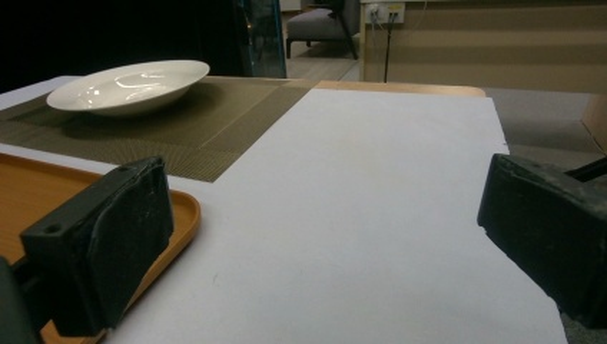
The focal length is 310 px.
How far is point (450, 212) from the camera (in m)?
0.214
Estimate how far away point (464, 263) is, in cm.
17.8
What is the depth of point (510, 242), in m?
0.073
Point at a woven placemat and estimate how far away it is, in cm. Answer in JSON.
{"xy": [201, 132], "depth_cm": 36.3}
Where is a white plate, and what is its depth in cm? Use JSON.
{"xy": [123, 91], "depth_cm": 48.5}
